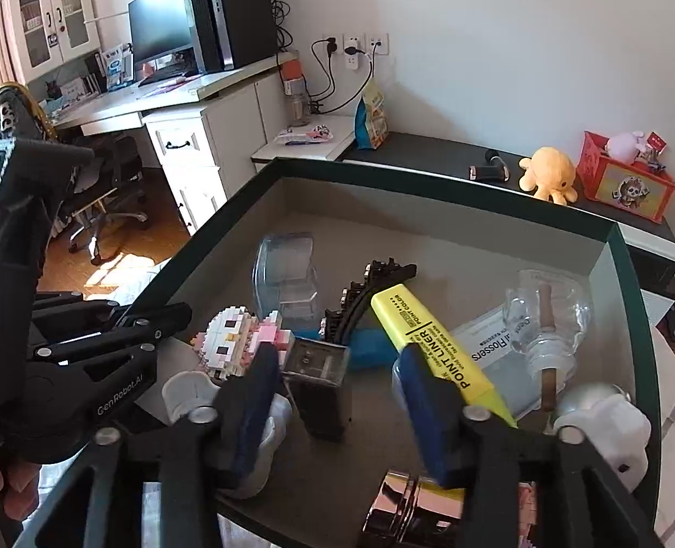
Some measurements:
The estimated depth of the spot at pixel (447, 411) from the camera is 8 cm.
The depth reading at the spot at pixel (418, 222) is 26 cm.
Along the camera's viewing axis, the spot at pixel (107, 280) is 135 cm out.
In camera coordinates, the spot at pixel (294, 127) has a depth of 118 cm.
